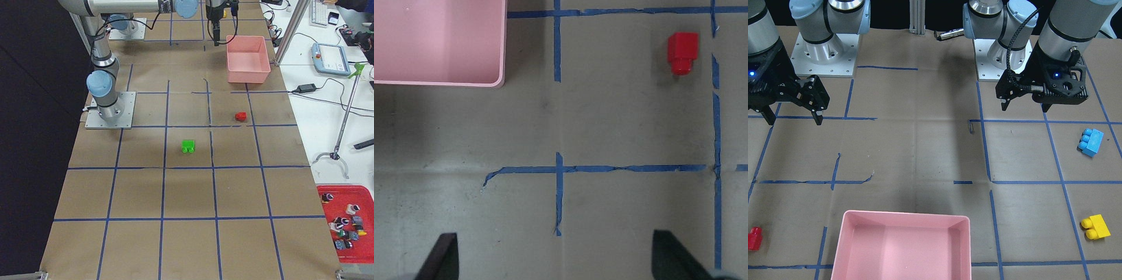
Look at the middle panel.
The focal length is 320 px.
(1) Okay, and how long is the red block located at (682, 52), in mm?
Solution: It comes to about 60 mm.
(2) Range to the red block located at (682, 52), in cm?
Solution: Depth: 45.0 cm.
